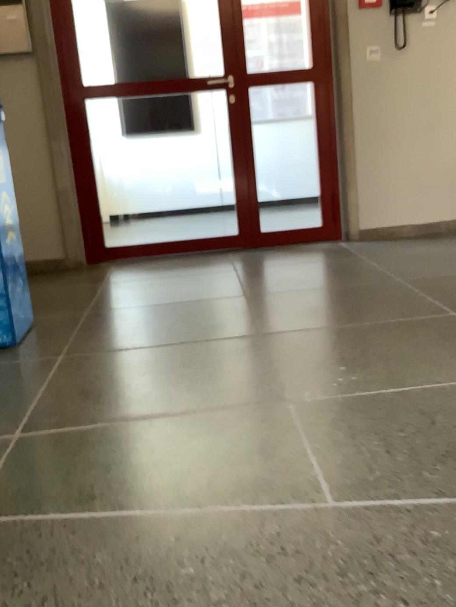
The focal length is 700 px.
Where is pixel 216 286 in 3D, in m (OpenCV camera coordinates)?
(-0.05, -0.08, 3.41)

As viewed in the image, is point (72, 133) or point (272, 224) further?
point (272, 224)

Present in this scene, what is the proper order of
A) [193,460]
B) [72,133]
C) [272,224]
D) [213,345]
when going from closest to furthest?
1. [193,460]
2. [213,345]
3. [72,133]
4. [272,224]

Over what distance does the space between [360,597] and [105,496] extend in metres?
0.62

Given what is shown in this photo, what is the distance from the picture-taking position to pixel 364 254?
3898mm

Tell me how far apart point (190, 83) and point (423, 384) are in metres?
3.04

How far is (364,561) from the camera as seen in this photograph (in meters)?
1.19

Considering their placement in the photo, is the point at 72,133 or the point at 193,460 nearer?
the point at 193,460

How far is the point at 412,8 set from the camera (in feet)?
13.9

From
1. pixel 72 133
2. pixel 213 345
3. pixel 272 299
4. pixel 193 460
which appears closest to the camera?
pixel 193 460

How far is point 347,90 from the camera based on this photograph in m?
4.32

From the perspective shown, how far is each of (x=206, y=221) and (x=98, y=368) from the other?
2479mm

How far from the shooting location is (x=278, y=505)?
139cm

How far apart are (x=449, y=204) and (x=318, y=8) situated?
1500 mm

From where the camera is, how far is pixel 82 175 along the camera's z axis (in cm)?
439

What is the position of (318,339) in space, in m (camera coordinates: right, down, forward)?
(0.31, 0.12, 2.42)

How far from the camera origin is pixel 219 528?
1.34 metres

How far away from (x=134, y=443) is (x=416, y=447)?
67 centimetres

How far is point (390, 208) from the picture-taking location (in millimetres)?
4514

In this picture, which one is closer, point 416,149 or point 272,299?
point 272,299

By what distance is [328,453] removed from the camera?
1.59 metres

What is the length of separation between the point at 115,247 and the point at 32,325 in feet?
5.34

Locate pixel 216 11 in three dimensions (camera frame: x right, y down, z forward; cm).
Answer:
(-7, -180, 428)
